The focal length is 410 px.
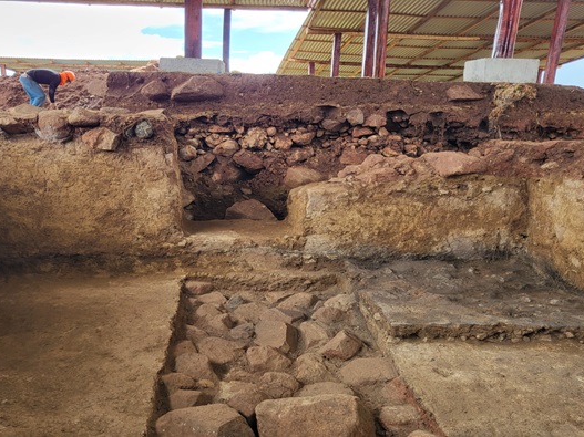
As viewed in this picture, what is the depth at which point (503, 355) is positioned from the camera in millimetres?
1957

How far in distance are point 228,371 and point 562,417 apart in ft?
4.36

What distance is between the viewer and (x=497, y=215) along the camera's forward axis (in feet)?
10.1

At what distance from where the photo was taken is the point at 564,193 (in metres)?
2.74

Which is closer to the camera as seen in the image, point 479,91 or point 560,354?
point 560,354

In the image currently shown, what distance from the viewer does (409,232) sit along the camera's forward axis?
3039 millimetres

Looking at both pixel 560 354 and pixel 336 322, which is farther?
pixel 336 322

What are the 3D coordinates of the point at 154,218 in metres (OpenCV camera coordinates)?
(-0.95, 0.00, 2.79)

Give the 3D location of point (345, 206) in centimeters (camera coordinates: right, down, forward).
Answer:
(37, -9, 295)

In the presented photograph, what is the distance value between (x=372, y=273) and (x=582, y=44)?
12.1 m

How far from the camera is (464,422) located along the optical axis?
151cm

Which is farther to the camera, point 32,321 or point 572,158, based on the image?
point 572,158

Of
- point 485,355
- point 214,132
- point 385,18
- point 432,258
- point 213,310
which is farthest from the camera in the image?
point 385,18

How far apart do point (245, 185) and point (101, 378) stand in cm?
239

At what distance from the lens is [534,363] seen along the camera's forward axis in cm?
190

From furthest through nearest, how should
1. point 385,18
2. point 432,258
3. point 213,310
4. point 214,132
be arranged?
point 385,18
point 214,132
point 432,258
point 213,310

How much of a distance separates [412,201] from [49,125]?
251 centimetres

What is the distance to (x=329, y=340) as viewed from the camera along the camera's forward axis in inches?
87.7

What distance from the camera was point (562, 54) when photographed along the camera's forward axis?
41.0 feet

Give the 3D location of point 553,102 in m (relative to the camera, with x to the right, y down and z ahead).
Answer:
(2.62, -1.17, 4.31)

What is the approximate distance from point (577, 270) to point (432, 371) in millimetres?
1367

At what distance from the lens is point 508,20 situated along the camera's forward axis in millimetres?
5142

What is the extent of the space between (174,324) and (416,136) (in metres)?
2.97
